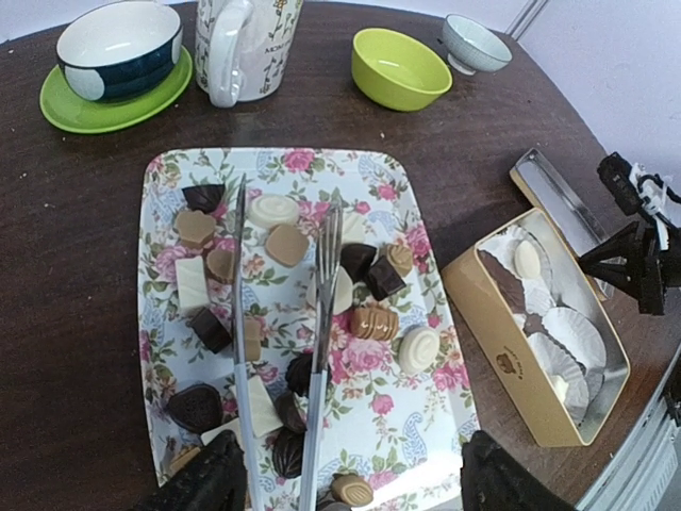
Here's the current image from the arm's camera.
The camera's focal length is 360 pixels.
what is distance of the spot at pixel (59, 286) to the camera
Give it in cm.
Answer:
19.0 centimetres
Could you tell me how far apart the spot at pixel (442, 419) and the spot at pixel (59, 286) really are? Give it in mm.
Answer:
287 millimetres
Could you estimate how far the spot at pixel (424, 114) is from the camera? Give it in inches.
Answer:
15.0 inches
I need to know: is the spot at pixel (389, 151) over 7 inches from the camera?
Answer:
Yes
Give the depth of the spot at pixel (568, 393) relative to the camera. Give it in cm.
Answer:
26.4 centimetres
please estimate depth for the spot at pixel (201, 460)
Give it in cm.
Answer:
7.3 centimetres
